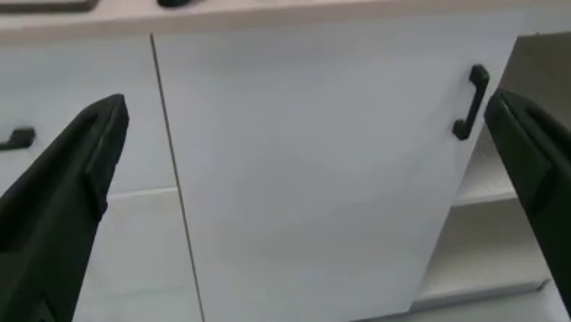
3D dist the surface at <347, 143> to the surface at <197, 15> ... 0.250 meters
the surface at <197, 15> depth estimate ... 0.412 meters
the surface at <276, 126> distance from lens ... 0.537 meters
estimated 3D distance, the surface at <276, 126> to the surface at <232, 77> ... 0.085 meters
